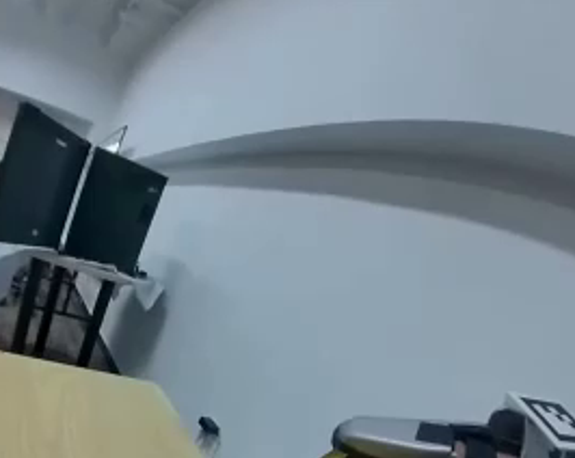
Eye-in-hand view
Input: closest to cam between the point at column 269, row 383 and the point at column 316, row 208?
Output: the point at column 269, row 383
Input: The point at column 72, row 454 vs the point at column 35, row 294: is the first one nearer the camera?
Output: yep
Input: what is distance between the point at column 396, row 275 and the point at column 169, row 303
Write numbers in words.
Output: one hundred seventeen centimetres
Input: Camera distance of the point at column 20, row 344? Write numbers in words.
Output: one hundred twenty centimetres
Input: What's the distance between the point at column 269, row 383 and the point at column 20, row 344? Write numbers in words.
Output: one hundred thirty centimetres
Input: Can you tell me which is farther away, the point at column 396, row 275 or the point at column 169, row 303?
Output: the point at column 169, row 303
Input: How far would I have to move to get from the point at column 316, row 208 to the point at column 35, row 294 in a straight line? Write numbers in words.
Output: one hundred thirty-four centimetres
